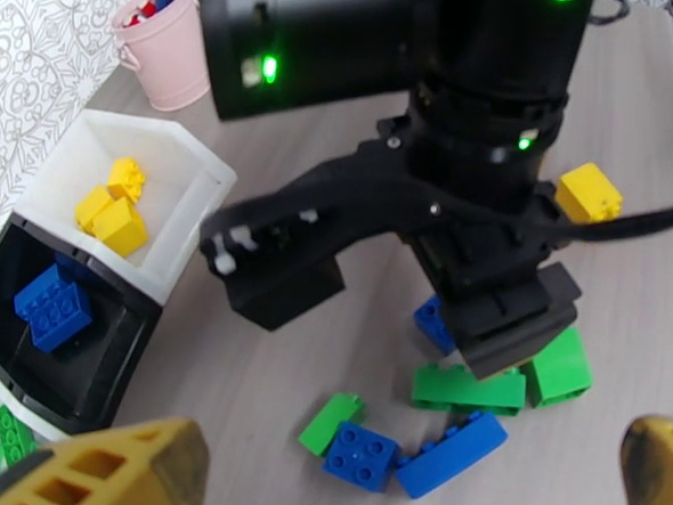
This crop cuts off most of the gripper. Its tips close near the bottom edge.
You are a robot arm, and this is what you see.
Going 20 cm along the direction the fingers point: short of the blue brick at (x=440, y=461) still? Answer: No.
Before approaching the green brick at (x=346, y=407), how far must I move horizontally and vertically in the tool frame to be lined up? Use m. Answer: Left by 0.04 m and down by 0.13 m.
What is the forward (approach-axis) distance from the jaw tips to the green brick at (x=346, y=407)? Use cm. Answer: Approx. 12 cm.
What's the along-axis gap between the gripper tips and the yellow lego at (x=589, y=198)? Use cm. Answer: Approx. 23 cm.
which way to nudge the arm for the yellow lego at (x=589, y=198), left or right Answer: Right.
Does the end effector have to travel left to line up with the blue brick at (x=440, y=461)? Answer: No.
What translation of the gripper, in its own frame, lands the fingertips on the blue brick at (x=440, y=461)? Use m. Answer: Right by 0.02 m, down by 0.14 m and forward by 0.09 m.
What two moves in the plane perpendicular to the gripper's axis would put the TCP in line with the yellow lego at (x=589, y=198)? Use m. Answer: Right by 0.13 m and down by 0.05 m.
